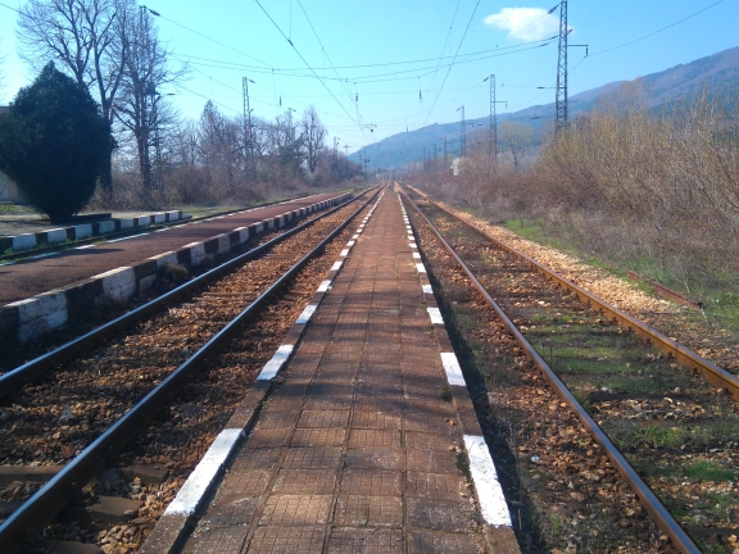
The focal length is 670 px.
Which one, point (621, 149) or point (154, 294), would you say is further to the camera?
point (621, 149)

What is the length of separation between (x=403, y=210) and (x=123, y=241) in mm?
20078

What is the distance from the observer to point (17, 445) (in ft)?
15.8

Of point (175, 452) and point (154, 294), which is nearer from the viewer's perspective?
point (175, 452)

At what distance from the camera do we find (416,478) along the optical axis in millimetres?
4053

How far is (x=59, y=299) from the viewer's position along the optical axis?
28.5ft

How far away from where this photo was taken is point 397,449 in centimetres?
449

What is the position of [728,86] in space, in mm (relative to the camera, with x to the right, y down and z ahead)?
(7839, -4164, 14470)

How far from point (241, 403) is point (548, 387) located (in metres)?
2.78

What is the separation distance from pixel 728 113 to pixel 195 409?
42.1 feet

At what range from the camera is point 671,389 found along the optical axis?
6024mm

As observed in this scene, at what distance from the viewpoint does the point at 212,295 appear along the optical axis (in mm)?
11063

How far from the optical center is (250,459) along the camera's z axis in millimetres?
4304

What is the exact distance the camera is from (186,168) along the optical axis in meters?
44.9

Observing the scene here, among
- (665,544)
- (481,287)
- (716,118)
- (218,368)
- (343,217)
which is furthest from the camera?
(343,217)

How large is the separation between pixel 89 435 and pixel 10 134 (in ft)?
70.5

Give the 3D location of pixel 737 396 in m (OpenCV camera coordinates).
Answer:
(3.11, 1.01, 5.59)

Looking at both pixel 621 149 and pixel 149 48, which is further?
pixel 149 48

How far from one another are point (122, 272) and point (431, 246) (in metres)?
10.1

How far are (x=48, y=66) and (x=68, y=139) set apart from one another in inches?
128

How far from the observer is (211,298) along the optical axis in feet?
35.5

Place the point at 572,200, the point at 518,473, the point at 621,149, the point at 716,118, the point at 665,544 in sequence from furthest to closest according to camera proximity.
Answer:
1. the point at 572,200
2. the point at 621,149
3. the point at 716,118
4. the point at 518,473
5. the point at 665,544

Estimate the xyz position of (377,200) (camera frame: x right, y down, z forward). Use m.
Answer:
(0.69, -6.14, 53.87)
